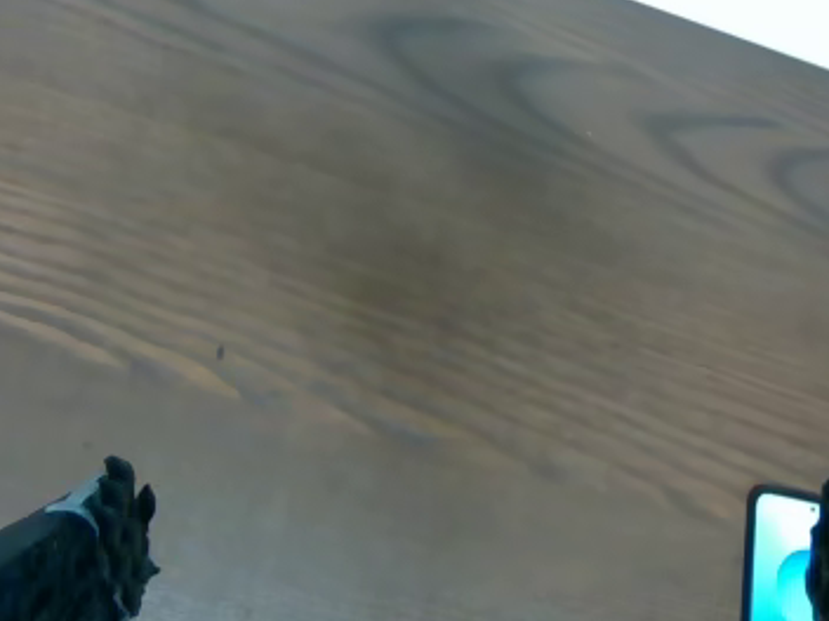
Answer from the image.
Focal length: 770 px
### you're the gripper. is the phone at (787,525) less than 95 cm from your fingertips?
Yes.

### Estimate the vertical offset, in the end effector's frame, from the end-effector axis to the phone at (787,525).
Down by 25.5 cm.

